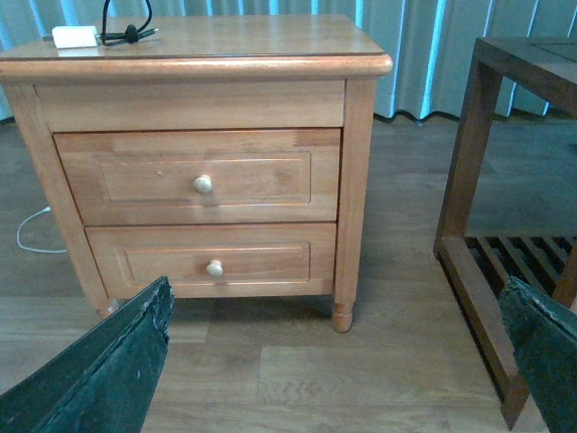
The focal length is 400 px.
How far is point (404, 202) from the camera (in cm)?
113.0
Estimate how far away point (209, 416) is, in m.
0.605
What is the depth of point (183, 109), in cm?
49.2
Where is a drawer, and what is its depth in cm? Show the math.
Location: (265, 259)
Opposite edges: (96, 263), (333, 259)
Span in pixels = sqrt((333 - 96)^2 + (263 - 259)^2) = 237 px
Physical span ≈ 37.0 cm
Distance = focal length * physical span / span in pixels = 400 * 37.0 / 237 = 62.4 cm
